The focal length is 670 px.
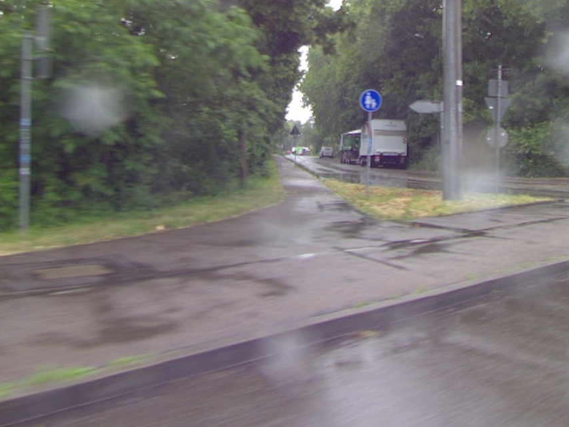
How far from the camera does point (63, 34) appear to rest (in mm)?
10149

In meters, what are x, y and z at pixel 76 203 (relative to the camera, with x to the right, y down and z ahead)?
(-3.63, -0.18, 11.55)

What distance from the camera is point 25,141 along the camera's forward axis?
429 inches

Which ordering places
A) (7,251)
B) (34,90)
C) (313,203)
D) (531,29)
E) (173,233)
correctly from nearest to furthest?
(7,251), (173,233), (34,90), (313,203), (531,29)

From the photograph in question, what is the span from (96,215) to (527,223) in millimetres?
7601

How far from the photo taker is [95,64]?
997 cm

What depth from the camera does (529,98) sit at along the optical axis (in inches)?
1397

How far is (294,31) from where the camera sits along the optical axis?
21961 millimetres

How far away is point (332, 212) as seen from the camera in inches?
545

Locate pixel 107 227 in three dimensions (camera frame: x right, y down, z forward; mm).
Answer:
(-2724, 195, 10204)

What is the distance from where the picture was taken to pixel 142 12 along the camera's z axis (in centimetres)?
1198

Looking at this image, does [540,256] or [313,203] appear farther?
[313,203]

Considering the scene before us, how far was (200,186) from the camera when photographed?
17575 mm

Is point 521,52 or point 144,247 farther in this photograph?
point 521,52

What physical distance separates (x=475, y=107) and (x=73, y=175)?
3105 centimetres

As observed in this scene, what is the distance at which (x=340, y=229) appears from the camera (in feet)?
35.4

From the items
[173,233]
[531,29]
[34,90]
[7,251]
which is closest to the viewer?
[7,251]

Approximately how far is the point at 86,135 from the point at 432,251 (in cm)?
569

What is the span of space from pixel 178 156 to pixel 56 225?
821cm

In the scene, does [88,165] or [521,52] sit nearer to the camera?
[88,165]

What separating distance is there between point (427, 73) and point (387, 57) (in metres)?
10.8

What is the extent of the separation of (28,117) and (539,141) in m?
29.7

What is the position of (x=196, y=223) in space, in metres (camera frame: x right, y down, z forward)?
(-1.56, 0.16, 11.71)
